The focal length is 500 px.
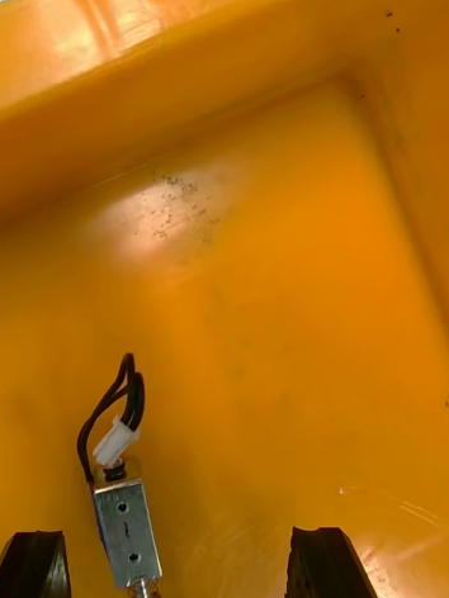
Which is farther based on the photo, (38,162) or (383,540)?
(383,540)

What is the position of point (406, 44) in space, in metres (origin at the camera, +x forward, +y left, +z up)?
(0.132, -0.046, 0.065)

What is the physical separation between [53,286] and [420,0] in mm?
114

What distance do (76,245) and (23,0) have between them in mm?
75

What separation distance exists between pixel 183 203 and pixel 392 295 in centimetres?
7.2

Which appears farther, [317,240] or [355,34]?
[317,240]

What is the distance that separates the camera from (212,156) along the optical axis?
0.485 feet

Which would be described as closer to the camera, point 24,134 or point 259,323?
point 24,134

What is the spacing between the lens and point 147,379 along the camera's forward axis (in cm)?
14.7

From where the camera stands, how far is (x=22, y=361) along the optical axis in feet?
0.455

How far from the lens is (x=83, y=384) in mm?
143

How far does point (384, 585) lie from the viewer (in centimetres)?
16.7

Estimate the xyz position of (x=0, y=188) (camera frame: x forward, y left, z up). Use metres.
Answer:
(0.106, 0.049, 0.024)

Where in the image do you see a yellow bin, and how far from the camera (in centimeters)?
(272,235), 15.3 centimeters

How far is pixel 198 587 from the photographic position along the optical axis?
15.4 centimetres

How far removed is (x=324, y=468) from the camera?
16.0cm

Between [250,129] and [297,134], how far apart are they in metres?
0.015

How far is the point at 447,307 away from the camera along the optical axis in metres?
0.163
